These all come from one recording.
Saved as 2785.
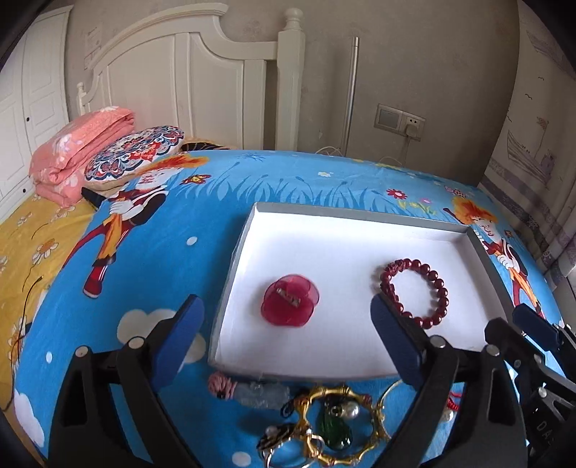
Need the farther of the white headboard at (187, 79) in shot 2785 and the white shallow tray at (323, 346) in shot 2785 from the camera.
The white headboard
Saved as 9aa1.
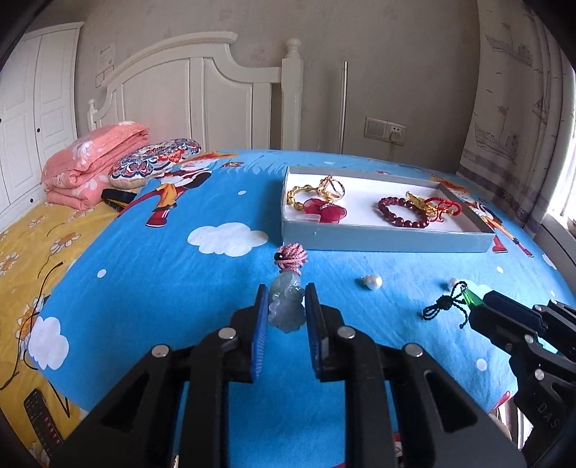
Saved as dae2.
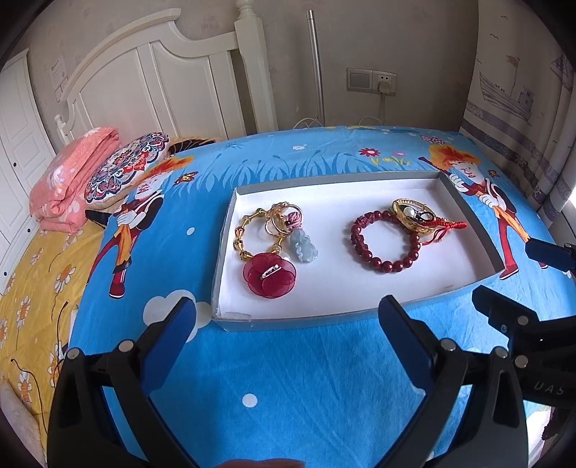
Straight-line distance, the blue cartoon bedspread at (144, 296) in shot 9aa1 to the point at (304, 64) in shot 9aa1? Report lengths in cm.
91.9 centimetres
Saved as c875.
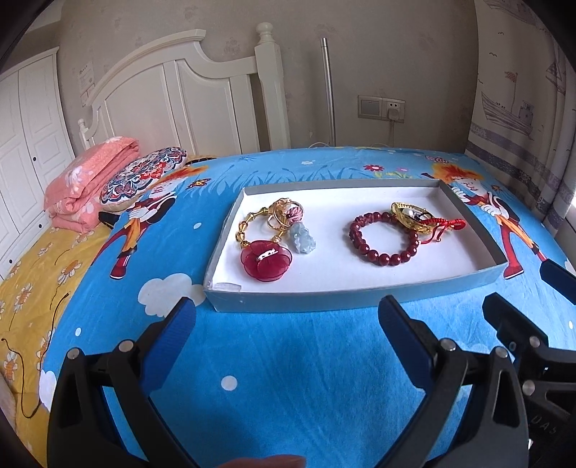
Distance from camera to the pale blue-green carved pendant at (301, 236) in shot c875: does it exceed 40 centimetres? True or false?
False
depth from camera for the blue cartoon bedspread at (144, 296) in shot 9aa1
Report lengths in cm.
15.9 centimetres
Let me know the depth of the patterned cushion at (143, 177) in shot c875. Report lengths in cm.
56.2 centimetres
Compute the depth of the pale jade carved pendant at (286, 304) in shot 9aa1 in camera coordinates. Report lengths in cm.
11.4 centimetres
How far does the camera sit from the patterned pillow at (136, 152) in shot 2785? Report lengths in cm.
47.8 centimetres
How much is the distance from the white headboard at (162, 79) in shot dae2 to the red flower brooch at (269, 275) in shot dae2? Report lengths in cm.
90.3 centimetres
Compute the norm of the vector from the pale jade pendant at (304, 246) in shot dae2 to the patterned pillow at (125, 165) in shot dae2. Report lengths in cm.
62.0 centimetres
